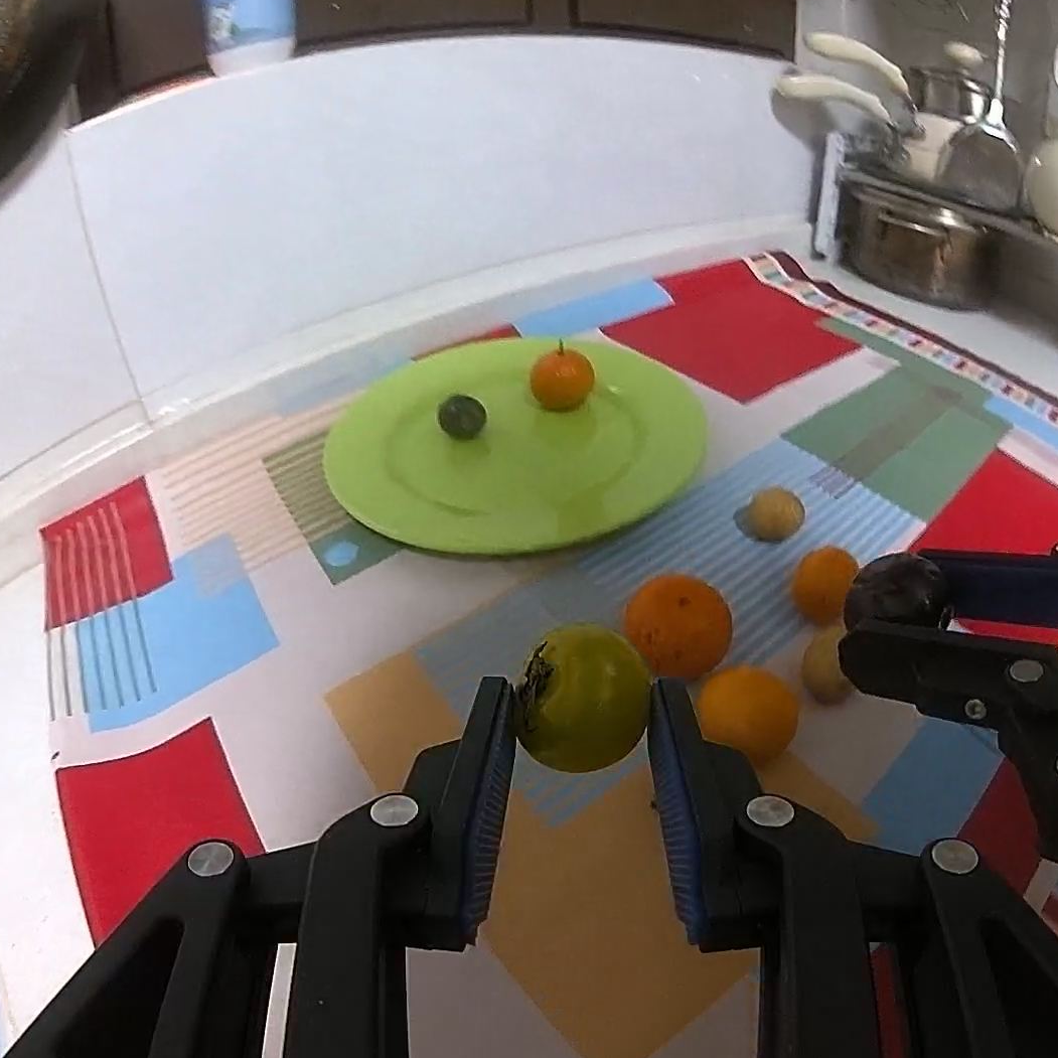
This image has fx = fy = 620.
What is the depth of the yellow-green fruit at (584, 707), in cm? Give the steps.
Physical span ≈ 2.9 cm
Opposite edges: (584, 624), (584, 772)
Apparent span = 772 - 624 = 148 px
Depth = focal length * physical span / apparent span = 620 * 2.9 / 148 = 12.1 cm
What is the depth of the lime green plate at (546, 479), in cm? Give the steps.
Physical span ≈ 21.5 cm
Opposite edges: (325, 446), (704, 446)
Apparent span = 704 - 325 = 379 px
Depth = focal length * physical span / apparent span = 620 * 21.5 / 379 = 35.2 cm
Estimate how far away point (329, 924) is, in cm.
5.6
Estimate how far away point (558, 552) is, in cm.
29.6
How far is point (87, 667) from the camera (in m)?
0.228
